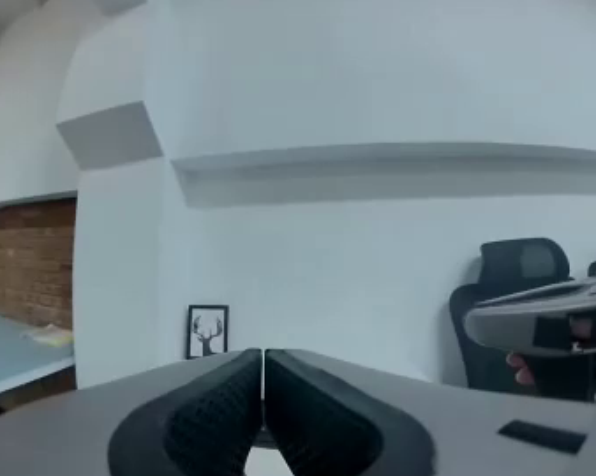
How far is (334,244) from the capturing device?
957 mm

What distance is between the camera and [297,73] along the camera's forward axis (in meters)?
0.838

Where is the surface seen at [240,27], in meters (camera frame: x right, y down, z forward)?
(-0.208, -0.845, 0.865)

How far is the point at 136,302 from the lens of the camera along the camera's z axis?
0.769m

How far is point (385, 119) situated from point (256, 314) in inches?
31.70

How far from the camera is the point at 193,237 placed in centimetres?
97.8

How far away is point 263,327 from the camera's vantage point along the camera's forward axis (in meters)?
0.934

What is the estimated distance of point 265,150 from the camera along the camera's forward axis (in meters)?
0.830

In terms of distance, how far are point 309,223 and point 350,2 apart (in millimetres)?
921

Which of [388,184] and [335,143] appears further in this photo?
[388,184]

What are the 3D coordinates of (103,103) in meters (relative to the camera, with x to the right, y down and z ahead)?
(-0.639, -0.447, 0.676)

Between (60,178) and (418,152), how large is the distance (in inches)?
58.47

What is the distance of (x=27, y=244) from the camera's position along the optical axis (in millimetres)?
1020

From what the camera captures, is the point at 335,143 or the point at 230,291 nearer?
the point at 335,143

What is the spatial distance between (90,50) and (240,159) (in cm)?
77.9

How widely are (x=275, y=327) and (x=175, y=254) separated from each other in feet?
1.450

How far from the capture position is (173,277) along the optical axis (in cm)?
86.1

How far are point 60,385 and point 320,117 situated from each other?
163.0 centimetres

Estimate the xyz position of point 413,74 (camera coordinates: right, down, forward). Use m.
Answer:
(0.422, -0.564, 0.821)

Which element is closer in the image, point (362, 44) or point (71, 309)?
point (362, 44)

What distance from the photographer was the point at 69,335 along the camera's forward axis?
87.2 cm
